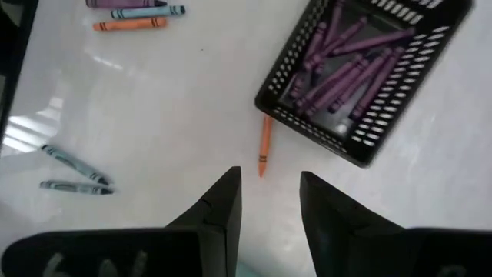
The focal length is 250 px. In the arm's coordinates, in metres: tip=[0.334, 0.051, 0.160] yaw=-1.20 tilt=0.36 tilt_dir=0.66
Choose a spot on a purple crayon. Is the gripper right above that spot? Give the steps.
Purple crayon: at (364, 102)
Spot straight below the gripper: (273, 153)
Offset right in the image: about 0.090 m
Offset up in the image: about 0.053 m
Image right, in the arm's axes = (cos(yaw), sin(yaw)) = (cos(-1.20), sin(-1.20)) = (0.362, -0.932)
Image up, in the arm's axes = (-sin(yaw), cos(yaw)) = (0.932, 0.362)
Move = offset right * image right + offset up * image up = 0.090 * (0.362, -0.932) + 0.053 * (0.932, 0.362) = (0.082, -0.065) m
Goal = tip + move = (0.334, 0.051) + (0.082, -0.065) = (0.416, -0.014) m
Length of the move = sqrt(0.082^2 + (-0.065)^2) = 0.105 m
Lined up (within 0.02 m)? 0.105 >= 0.02, so no
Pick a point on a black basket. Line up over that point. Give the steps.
Black basket: at (434, 15)
Spot straight below the gripper: (273, 153)
Offset right in the image: about 0.137 m
Offset up in the image: about 0.123 m
Image right, in the arm's axes = (cos(yaw), sin(yaw)) = (cos(-1.20), sin(-1.20)) = (0.362, -0.932)
Image up, in the arm's axes = (-sin(yaw), cos(yaw)) = (0.932, 0.362)
Move = offset right * image right + offset up * image up = 0.137 * (0.362, -0.932) + 0.123 * (0.932, 0.362) = (0.164, -0.083) m
Goal = tip + move = (0.334, 0.051) + (0.164, -0.083) = (0.498, -0.032) m
Length of the move = sqrt(0.164^2 + (-0.083)^2) = 0.184 m
Lined up already (within 0.02 m)? 0.184 >= 0.02, so no
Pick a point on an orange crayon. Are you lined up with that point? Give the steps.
Orange crayon: at (131, 24)
Spot straight below the gripper: (273, 153)
Offset right in the image: about -0.157 m
Offset up in the image: about 0.143 m
Image right, in the arm's axes = (cos(yaw), sin(yaw)) = (cos(-1.20), sin(-1.20)) = (0.362, -0.932)
Image up, in the arm's axes = (-sin(yaw), cos(yaw)) = (0.932, 0.362)
Move = offset right * image right + offset up * image up = -0.157 * (0.362, -0.932) + 0.143 * (0.932, 0.362) = (0.076, 0.198) m
Goal = tip + move = (0.334, 0.051) + (0.076, 0.198) = (0.410, 0.249) m
Length of the move = sqrt(0.076^2 + 0.198^2) = 0.212 m
Lined up (within 0.02 m)? 0.212 >= 0.02, so no
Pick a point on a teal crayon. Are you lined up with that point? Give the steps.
Teal crayon: at (58, 154)
Spot straight below the gripper: (273, 153)
Offset right in the image: about -0.257 m
Offset up in the image: about -0.003 m
Image right, in the arm's axes = (cos(yaw), sin(yaw)) = (cos(-1.20), sin(-1.20)) = (0.362, -0.932)
Image up, in the arm's axes = (-sin(yaw), cos(yaw)) = (0.932, 0.362)
Move = offset right * image right + offset up * image up = -0.257 * (0.362, -0.932) + (-0.003) * (0.932, 0.362) = (-0.096, 0.238) m
Goal = tip + move = (0.334, 0.051) + (-0.096, 0.238) = (0.238, 0.289) m
Length of the move = sqrt((-0.096)^2 + 0.238^2) = 0.257 m
Lined up (within 0.02 m)? 0.257 >= 0.02, so no
